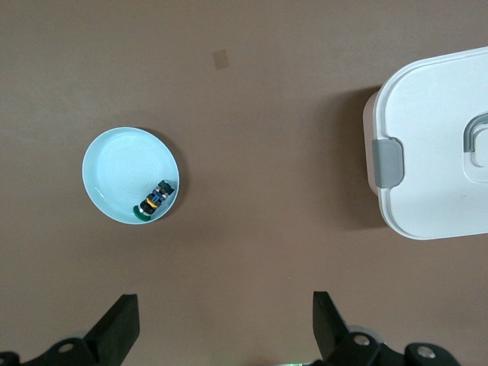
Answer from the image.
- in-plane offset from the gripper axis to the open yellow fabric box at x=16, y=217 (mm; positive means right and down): Not in this picture.
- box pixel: x=438, y=144
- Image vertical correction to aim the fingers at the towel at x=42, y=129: No towel in view.
